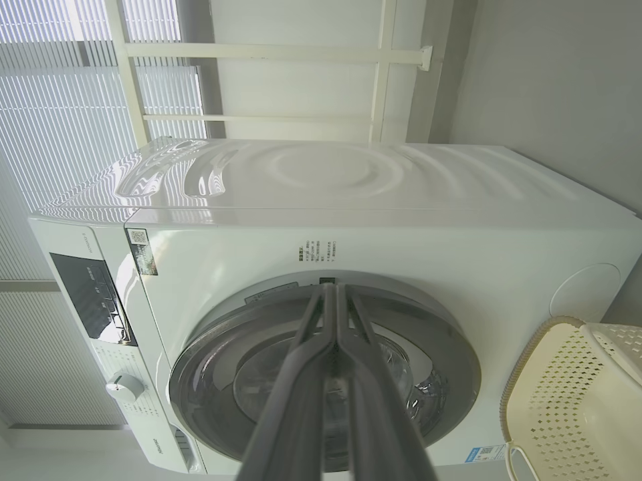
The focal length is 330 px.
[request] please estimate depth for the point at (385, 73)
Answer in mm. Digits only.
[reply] 1244
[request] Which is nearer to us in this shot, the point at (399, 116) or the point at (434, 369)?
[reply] point at (434, 369)
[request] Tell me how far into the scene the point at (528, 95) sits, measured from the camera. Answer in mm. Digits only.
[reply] 759
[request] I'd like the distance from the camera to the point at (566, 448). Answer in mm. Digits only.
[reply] 528
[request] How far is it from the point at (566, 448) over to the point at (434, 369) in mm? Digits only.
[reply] 308
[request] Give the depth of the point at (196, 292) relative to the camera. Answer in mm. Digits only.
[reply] 439
